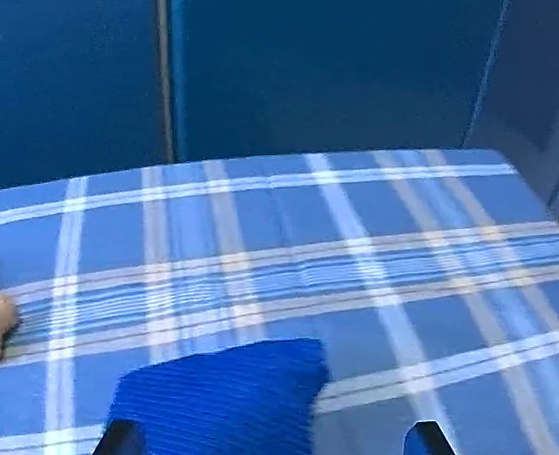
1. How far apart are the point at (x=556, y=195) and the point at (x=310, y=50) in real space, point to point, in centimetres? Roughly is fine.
My estimate is 79 cm.
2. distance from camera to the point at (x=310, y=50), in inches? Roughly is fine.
Looks like 22 in.
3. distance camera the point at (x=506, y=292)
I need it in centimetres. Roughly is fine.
26 cm, roughly.
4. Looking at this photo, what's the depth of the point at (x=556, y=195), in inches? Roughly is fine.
It's 42 in away.
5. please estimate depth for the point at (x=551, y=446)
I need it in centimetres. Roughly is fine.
I'd say 19 cm.
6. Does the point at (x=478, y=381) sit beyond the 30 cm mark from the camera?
nope
